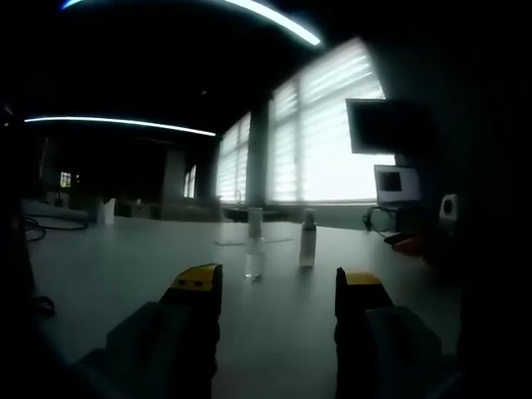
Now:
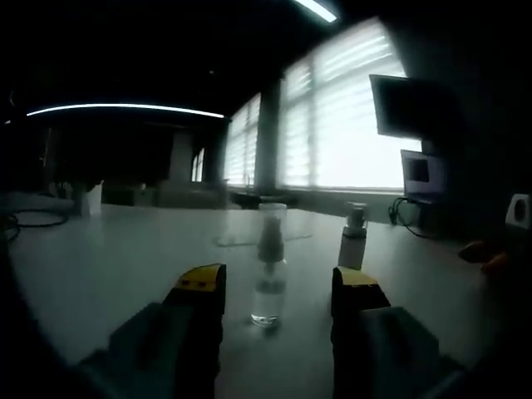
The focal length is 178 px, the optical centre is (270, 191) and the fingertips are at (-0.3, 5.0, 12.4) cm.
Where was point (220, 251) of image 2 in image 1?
[217, 258]
